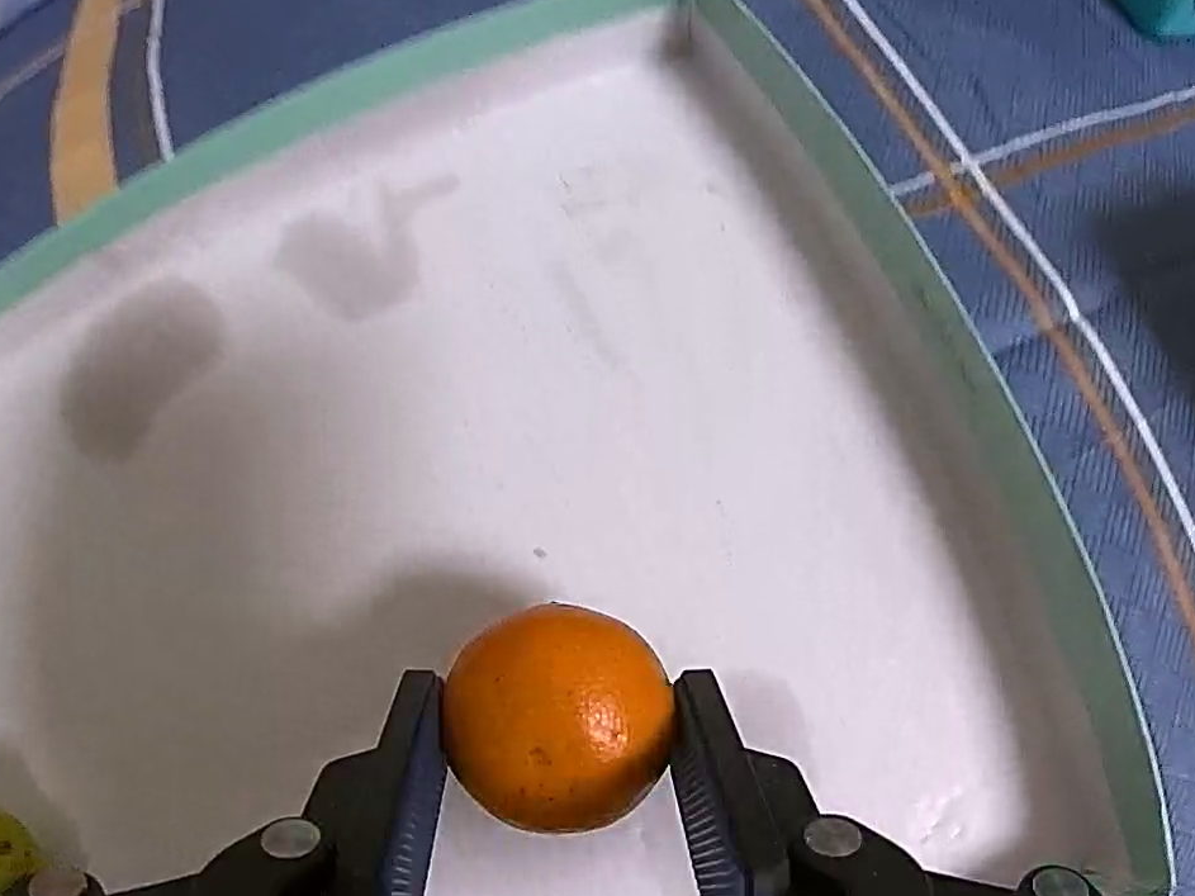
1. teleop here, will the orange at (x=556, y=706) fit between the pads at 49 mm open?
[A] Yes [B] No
A
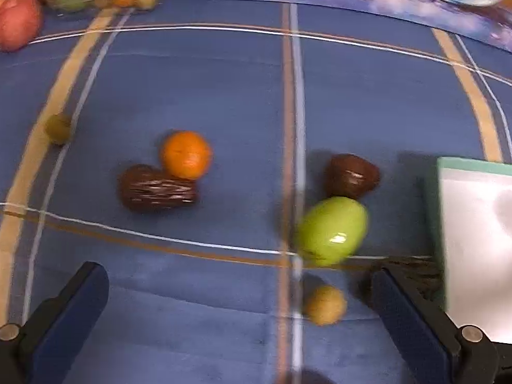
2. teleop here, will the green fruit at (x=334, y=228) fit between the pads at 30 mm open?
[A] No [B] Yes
A
